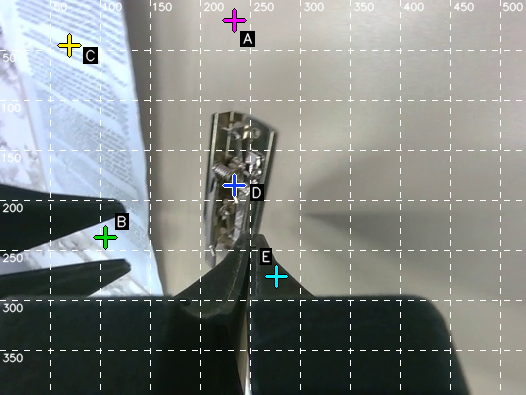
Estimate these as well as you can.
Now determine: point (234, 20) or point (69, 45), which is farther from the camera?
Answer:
The more distant is point (69, 45).
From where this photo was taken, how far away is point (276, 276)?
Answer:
Estimated at 9.5cm.
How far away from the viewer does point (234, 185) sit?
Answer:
Close to 18.2cm.
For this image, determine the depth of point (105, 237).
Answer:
It's roughly 32.0cm from the lens.
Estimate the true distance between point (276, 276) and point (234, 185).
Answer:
Looks like 9.5cm.
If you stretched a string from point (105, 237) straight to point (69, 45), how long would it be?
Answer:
Best guess: 17.4cm.
